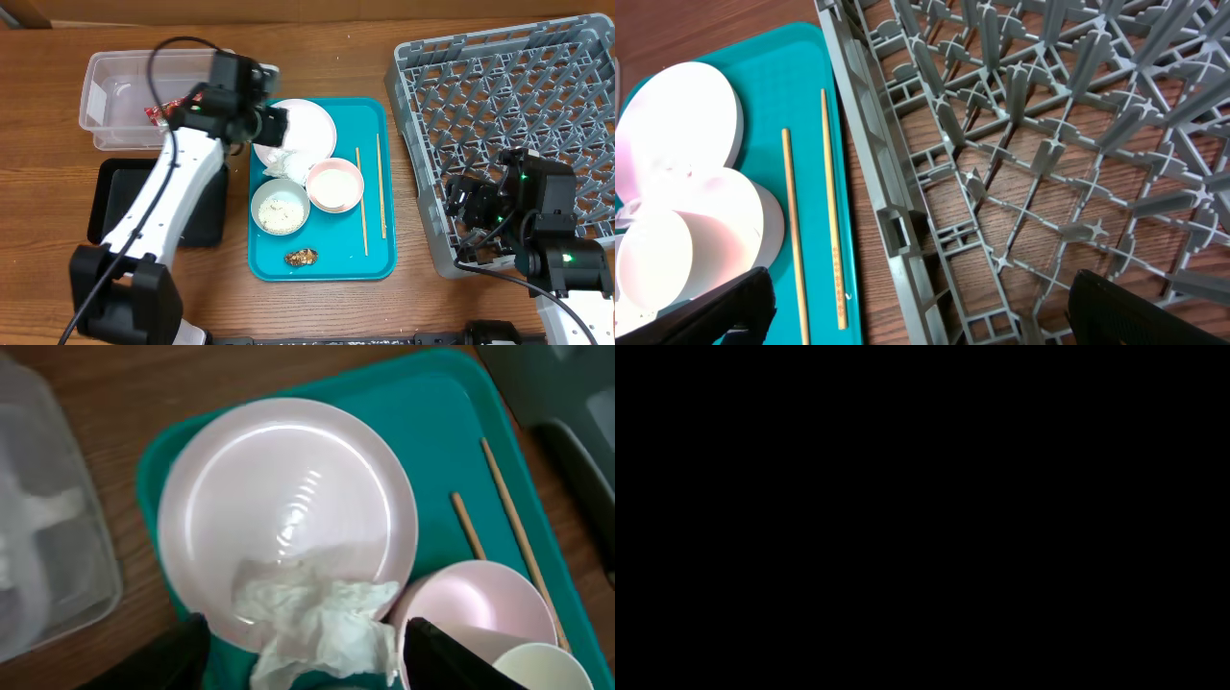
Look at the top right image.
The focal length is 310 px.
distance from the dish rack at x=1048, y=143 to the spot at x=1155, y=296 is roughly 151 millimetres
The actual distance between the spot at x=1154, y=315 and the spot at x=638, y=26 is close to 653 millimetres.
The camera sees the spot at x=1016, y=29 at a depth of 277 millimetres.
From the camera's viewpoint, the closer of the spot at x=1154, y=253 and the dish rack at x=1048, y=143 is the dish rack at x=1048, y=143.
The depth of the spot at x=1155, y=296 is 224 millimetres.
